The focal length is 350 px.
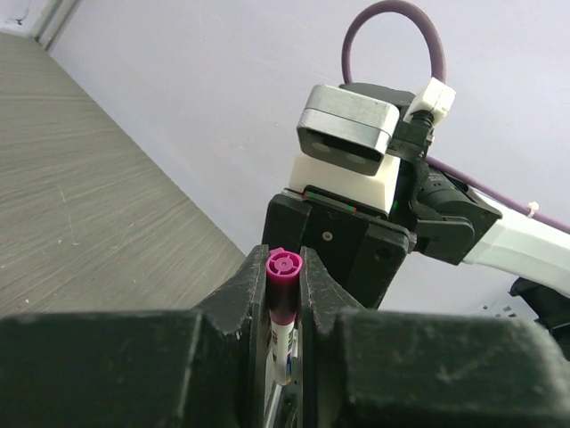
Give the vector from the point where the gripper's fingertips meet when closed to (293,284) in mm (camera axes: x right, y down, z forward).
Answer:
(5, 7, -27)

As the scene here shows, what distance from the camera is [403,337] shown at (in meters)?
0.03

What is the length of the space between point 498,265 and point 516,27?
467 millimetres

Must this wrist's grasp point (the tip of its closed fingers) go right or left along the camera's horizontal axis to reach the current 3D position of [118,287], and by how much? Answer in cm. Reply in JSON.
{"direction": "left", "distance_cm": 19.6}

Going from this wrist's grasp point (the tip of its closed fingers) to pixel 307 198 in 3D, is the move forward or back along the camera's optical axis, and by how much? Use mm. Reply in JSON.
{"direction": "forward", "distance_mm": 39}

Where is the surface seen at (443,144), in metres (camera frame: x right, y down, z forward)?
(0.289, -0.130, 0.635)

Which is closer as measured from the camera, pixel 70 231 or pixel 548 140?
pixel 70 231

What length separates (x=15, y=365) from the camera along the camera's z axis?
3.2 centimetres

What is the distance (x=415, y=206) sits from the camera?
10.27 inches

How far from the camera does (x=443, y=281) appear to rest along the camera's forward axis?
716 millimetres

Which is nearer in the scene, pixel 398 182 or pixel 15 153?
pixel 398 182

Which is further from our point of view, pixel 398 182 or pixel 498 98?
pixel 498 98

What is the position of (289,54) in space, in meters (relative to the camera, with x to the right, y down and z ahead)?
(0.007, -0.289, 0.626)

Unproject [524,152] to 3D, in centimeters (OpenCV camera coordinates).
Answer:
(42.7, -11.3, 61.7)

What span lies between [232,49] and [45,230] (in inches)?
17.32

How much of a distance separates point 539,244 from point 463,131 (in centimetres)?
37.2

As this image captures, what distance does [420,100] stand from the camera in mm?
158

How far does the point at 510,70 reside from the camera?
583mm

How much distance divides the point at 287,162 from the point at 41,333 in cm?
66.2

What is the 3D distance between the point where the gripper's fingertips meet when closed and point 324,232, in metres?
0.05

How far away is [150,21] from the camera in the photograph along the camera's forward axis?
64.3 centimetres

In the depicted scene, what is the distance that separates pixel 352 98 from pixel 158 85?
623 mm

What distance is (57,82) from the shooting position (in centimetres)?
60.1

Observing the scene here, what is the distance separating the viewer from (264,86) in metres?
0.65

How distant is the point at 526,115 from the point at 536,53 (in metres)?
0.10

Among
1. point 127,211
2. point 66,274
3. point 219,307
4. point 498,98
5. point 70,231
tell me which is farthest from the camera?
point 498,98

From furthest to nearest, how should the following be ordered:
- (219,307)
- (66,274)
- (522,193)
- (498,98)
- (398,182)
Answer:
(522,193) → (498,98) → (66,274) → (398,182) → (219,307)
